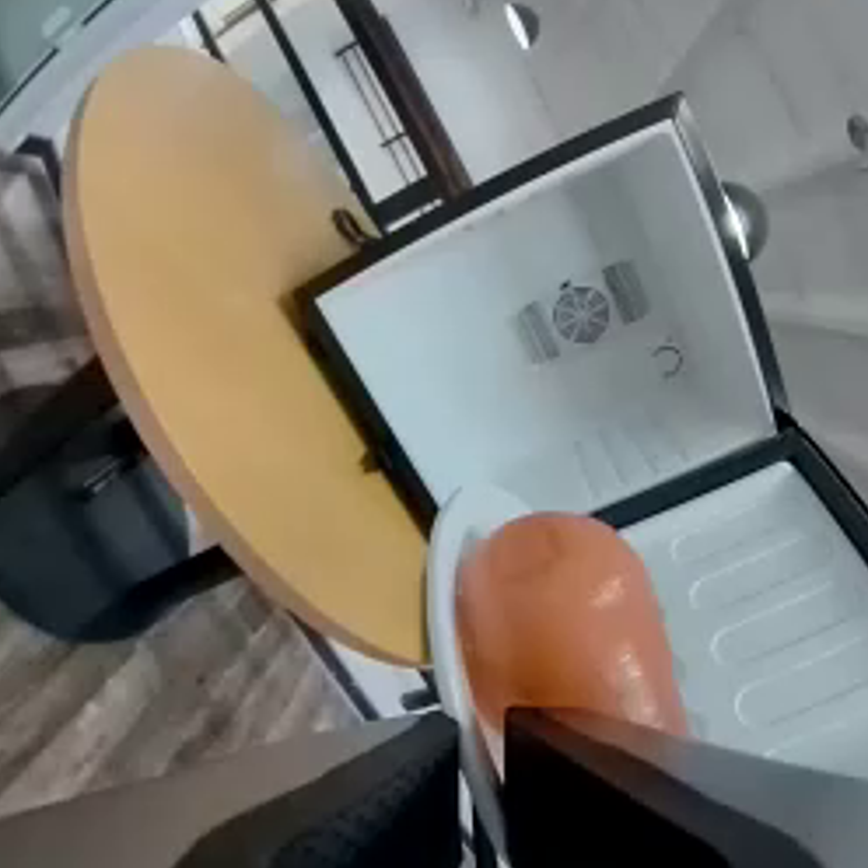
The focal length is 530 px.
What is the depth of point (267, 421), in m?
0.464
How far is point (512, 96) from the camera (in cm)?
390.9
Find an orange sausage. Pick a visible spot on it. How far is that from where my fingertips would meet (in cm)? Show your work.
Where the fingertips would meet: at (514, 694), depth: about 11.0 cm
Orange sausage: at (558, 607), depth: about 10.8 cm
Forward = object depth - fingertip depth = 10.8 - 11.0 = -0.2 cm
Right of the fingertips: about 0.9 cm
Down from the fingertips: about -2.1 cm
Straight-line distance = sqrt(forward^2 + right^2 + down^2) = sqrt((-0.2)^2 + 0.9^2 + (-2.1)^2) = 2.3 cm
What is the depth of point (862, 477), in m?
3.368
